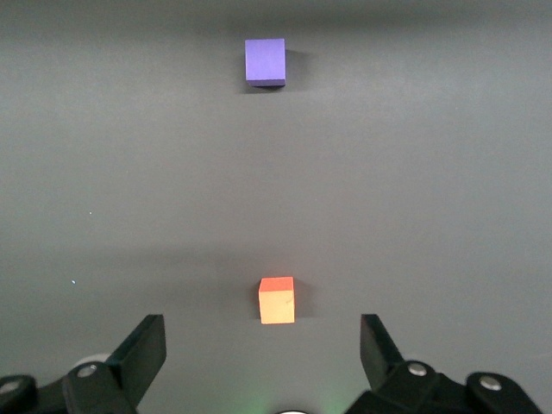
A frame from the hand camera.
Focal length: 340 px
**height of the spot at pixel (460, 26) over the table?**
0.0 cm.

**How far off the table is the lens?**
60.4 cm.

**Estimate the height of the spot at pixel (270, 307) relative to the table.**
5.7 cm.

